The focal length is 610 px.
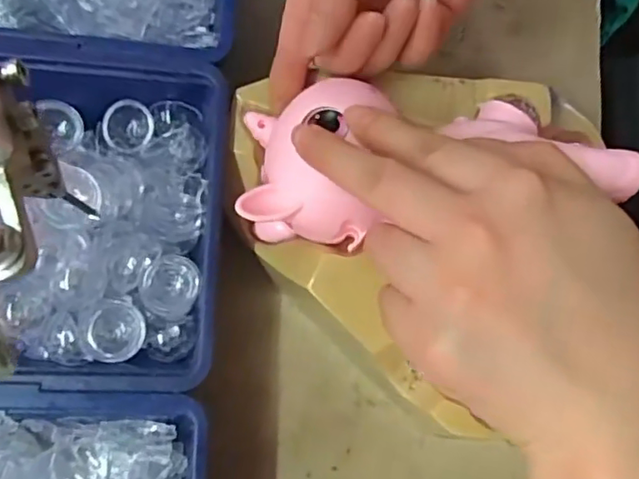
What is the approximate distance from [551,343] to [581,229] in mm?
36

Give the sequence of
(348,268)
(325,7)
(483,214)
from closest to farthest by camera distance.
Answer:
(483,214)
(325,7)
(348,268)

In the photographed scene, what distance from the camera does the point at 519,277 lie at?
0.178 m

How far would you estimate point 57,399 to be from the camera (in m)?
0.237

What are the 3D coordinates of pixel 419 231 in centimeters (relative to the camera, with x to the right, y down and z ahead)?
(3.2, -0.3, 19.5)

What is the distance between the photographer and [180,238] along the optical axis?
0.268m

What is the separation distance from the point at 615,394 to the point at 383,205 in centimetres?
8.9

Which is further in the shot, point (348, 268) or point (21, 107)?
point (348, 268)

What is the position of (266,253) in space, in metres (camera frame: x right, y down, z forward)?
(-0.025, 0.006, 0.280)

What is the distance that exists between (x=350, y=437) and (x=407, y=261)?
13.6 centimetres

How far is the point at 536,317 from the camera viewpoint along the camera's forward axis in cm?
17.7

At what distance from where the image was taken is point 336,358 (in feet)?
0.990

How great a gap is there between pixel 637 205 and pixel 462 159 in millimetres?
288

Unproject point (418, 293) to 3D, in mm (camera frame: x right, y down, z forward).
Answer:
(31, 17, 189)

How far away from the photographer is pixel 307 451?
297mm

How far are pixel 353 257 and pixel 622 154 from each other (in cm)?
11.2

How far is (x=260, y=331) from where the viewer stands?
30.6cm

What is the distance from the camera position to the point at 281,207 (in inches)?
9.51

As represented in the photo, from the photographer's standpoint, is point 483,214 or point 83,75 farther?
point 83,75

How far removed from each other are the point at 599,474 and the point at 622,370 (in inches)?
1.19

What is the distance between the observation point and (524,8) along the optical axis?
34.1 cm

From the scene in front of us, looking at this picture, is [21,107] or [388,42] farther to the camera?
[388,42]

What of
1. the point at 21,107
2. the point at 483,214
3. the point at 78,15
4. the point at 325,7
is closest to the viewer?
the point at 21,107
